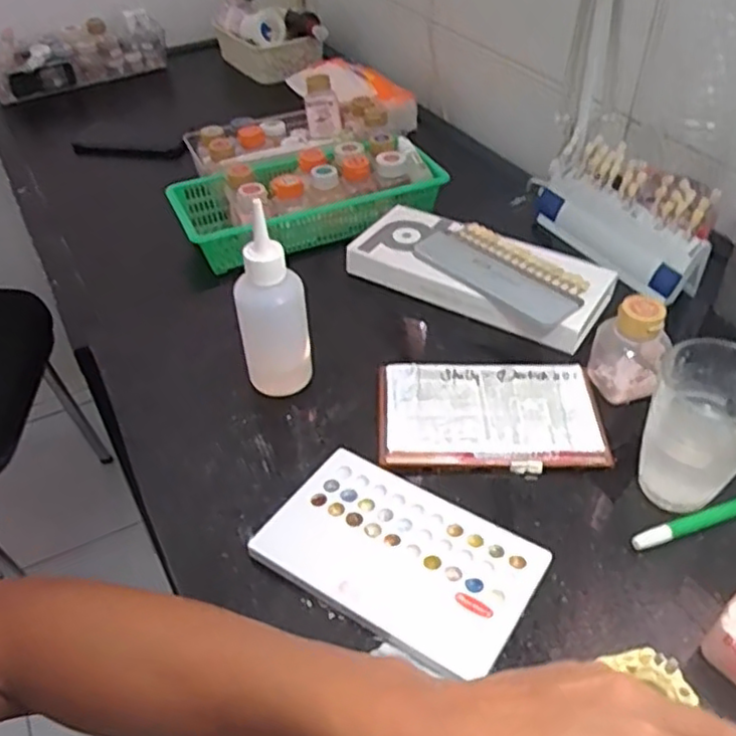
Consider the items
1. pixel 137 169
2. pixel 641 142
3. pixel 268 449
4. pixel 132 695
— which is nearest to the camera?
pixel 132 695

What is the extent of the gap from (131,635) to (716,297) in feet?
1.76

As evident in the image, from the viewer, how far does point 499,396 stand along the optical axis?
19.33 inches

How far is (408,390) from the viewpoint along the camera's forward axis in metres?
0.50

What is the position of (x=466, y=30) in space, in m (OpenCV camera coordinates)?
(0.141, -0.482, 1.021)

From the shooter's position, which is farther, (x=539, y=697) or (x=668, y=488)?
(x=668, y=488)

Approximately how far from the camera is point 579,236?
0.71 m

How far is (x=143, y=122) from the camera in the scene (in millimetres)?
1167

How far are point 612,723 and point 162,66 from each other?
1275mm

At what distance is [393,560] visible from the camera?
394mm

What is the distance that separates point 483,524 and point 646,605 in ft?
0.33

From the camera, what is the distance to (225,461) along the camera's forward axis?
0.46 meters

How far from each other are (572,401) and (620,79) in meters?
0.35

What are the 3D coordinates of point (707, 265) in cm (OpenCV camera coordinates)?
(28.7, -8.5, 58.6)

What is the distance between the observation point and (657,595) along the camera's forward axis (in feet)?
1.27

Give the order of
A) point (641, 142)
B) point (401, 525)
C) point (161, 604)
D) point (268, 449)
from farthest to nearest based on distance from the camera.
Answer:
point (641, 142), point (268, 449), point (401, 525), point (161, 604)

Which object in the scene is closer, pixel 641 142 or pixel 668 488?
pixel 668 488

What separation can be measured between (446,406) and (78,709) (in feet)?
0.94

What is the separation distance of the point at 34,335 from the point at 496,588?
3.216 feet

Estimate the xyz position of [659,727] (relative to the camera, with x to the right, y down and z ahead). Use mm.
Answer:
(106, 131, 242)

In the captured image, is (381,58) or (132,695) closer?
(132,695)

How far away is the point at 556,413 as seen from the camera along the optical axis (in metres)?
0.48

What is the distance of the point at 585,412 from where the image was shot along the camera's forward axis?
47.8 cm
